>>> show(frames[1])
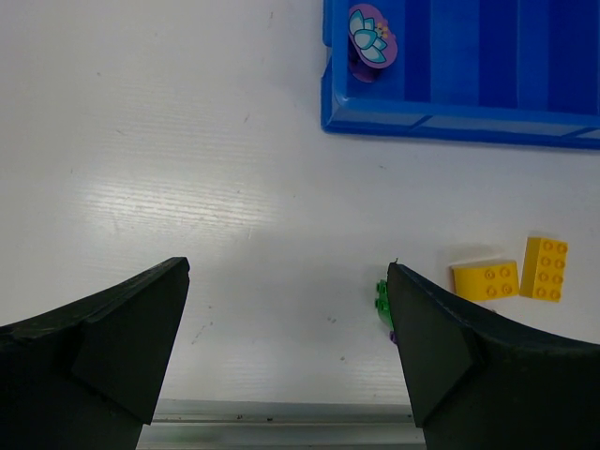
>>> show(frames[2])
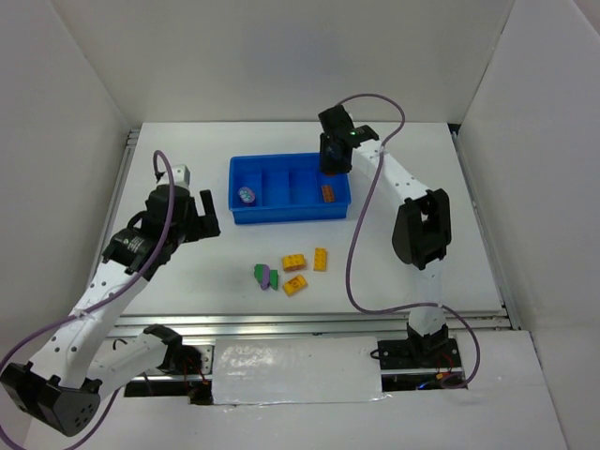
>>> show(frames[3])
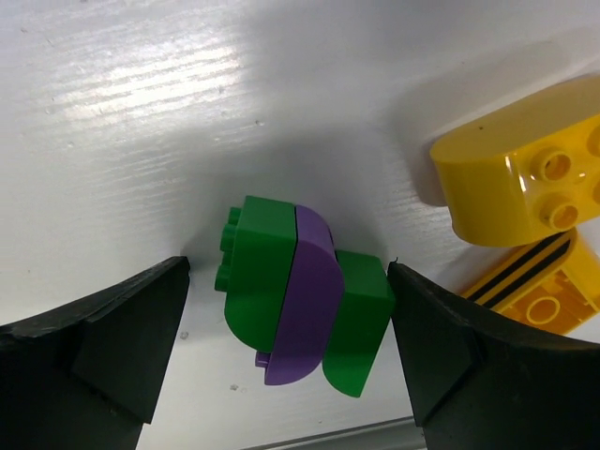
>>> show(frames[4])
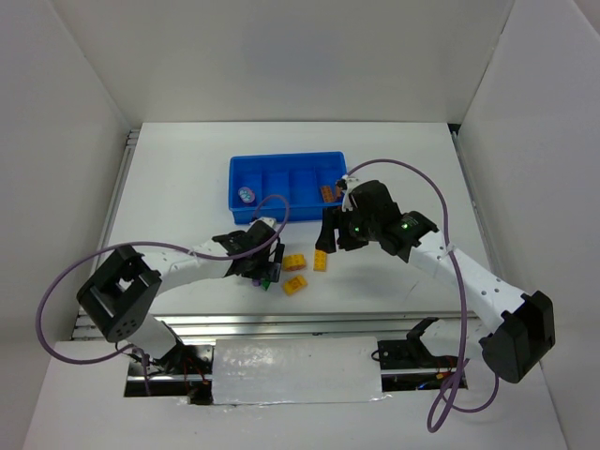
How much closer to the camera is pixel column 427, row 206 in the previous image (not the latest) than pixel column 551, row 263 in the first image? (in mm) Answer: 228 mm
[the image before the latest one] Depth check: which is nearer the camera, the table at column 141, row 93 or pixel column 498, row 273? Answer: the table at column 141, row 93
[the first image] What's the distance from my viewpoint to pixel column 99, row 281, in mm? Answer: 336 mm
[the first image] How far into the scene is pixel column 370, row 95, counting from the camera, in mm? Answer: 365 mm
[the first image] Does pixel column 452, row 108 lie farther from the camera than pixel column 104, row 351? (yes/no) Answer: yes
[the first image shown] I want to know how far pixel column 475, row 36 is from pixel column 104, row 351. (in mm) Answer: 439 mm
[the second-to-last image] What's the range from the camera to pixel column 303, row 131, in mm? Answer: 133 mm
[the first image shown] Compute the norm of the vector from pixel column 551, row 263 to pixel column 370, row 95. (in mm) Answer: 253 mm
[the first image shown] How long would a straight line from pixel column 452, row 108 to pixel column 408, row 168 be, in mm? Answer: 91 mm
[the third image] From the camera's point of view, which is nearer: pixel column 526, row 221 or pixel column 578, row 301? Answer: pixel column 526, row 221
